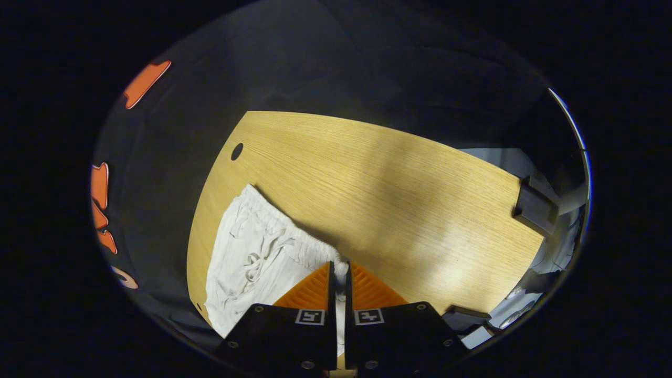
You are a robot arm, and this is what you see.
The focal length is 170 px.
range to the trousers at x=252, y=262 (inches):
8.9
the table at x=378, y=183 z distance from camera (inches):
7.7
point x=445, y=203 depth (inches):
6.1
